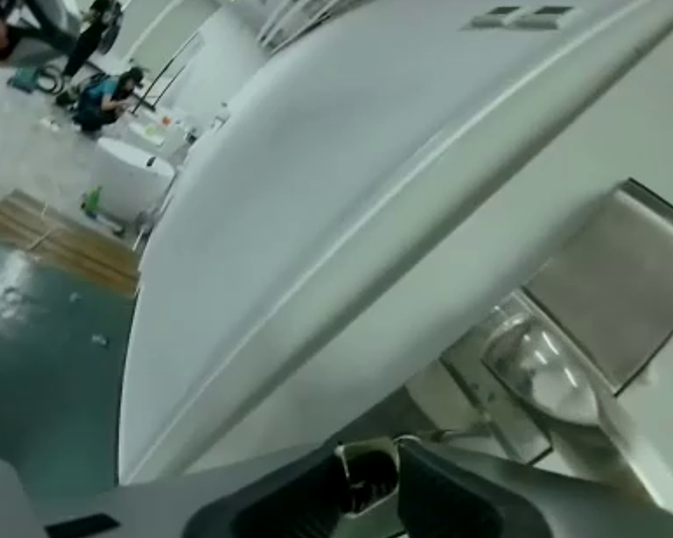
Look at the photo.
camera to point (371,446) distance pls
8.8 centimetres.
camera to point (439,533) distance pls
5.5 centimetres.
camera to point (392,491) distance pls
8.4 centimetres.
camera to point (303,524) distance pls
6.2 centimetres.
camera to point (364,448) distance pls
8.8 centimetres.
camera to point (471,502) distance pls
4.7 centimetres.
